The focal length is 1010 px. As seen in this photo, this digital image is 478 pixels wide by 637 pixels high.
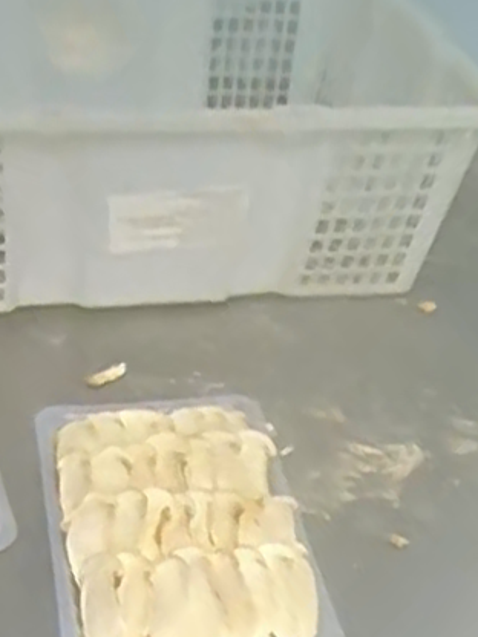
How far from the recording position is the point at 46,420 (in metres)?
0.621

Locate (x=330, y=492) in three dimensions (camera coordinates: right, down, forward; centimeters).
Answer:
(5.7, 10.9, 63.2)

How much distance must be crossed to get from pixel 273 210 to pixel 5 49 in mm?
346

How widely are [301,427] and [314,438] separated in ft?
0.041

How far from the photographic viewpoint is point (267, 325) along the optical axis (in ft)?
2.509

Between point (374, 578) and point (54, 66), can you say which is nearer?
point (374, 578)

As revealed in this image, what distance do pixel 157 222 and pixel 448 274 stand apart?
0.823 ft

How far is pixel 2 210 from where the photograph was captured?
665mm

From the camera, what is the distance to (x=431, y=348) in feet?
2.465

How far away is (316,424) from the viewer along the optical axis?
2.204 ft

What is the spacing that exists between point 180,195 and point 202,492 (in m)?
0.209

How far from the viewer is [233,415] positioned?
65.1 centimetres

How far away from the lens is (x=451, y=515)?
2.033 ft

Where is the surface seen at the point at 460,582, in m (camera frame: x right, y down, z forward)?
(0.127, 0.151, 0.575)

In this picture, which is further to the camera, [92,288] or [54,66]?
[54,66]

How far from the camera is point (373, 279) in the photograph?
2.588 feet

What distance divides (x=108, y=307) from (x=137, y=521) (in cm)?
22.5

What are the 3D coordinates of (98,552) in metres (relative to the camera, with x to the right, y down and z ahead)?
(-0.076, 0.127, 0.538)

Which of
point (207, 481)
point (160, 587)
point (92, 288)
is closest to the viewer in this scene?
point (160, 587)

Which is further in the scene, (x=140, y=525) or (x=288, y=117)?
(x=288, y=117)

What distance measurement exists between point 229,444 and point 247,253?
0.166m

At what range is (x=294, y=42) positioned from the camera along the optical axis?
0.957 m

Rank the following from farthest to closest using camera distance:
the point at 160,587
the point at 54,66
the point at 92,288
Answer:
the point at 54,66 > the point at 92,288 > the point at 160,587
